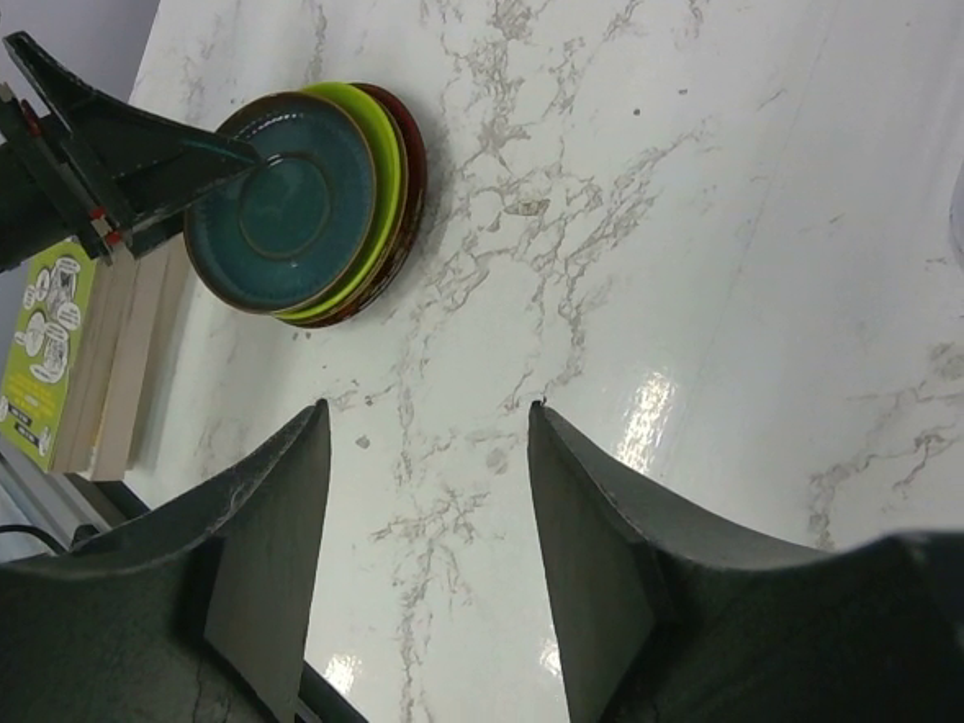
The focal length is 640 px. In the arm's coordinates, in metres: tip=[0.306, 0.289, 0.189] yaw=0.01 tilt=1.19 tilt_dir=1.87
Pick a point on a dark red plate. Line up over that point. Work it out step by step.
Dark red plate: at (416, 184)
Where the gripper would land: (654, 447)
Error right in the picture ≈ -0.112 m
Error up in the picture ≈ 0.149 m
Picture right, in the arm's axes = (cos(yaw), sin(yaw)) = (cos(0.01), sin(0.01)) = (1.000, 0.010)
Picture up, in the arm's axes = (-sin(yaw), cos(yaw)) = (-0.010, 1.000)
Move = error right * picture right + error up * picture up = -0.112 * (1.000, 0.010) + 0.149 * (-0.010, 1.000) = (-0.113, 0.148) m
Target = tip + move = (0.306, 0.289) + (-0.113, 0.148) = (0.193, 0.437) m
Distance to move = sqrt((-0.113)^2 + 0.148^2) = 0.186 m
Lined up already (within 0.02 m)? 0.186 >= 0.02, so no
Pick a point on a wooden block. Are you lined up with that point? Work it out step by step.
Wooden block: at (130, 367)
Where the gripper would land: (654, 447)
Error right in the picture ≈ -0.382 m
Error up in the picture ≈ 0.074 m
Picture right, in the arm's axes = (cos(yaw), sin(yaw)) = (cos(0.01), sin(0.01)) = (1.000, 0.010)
Picture up, in the arm's axes = (-sin(yaw), cos(yaw)) = (-0.010, 1.000)
Move = error right * picture right + error up * picture up = -0.382 * (1.000, 0.010) + 0.074 * (-0.010, 1.000) = (-0.383, 0.070) m
Target = tip + move = (0.306, 0.289) + (-0.383, 0.070) = (-0.077, 0.359) m
Distance to move = sqrt((-0.383)^2 + 0.070^2) = 0.389 m
Lined up (within 0.02 m)? 0.389 >= 0.02, so no
